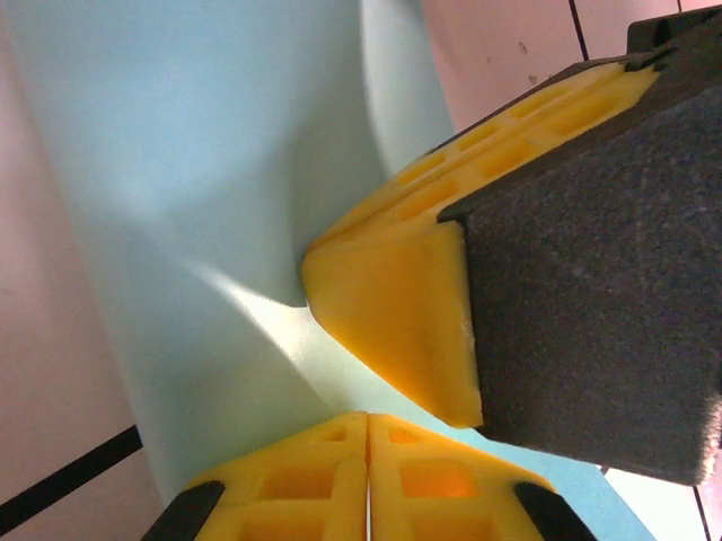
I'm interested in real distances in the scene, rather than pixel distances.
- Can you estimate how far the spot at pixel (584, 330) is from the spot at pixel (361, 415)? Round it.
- They're about 5 cm apart.
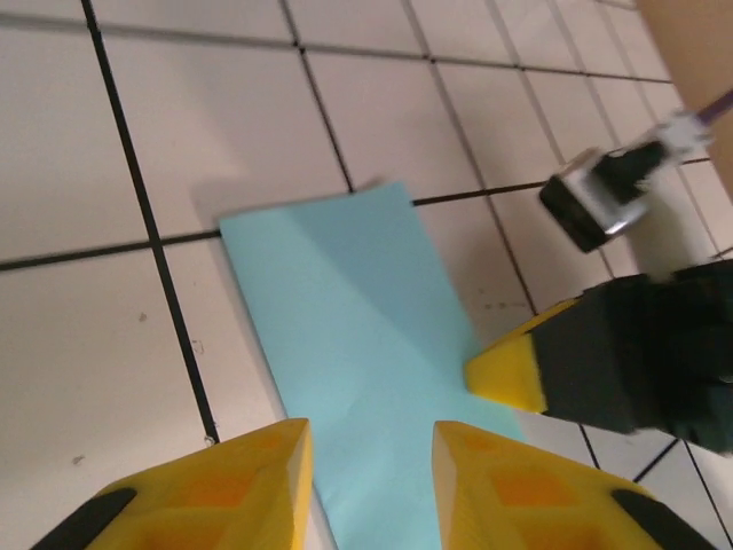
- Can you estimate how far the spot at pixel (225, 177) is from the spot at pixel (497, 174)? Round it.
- They're about 18 cm apart.
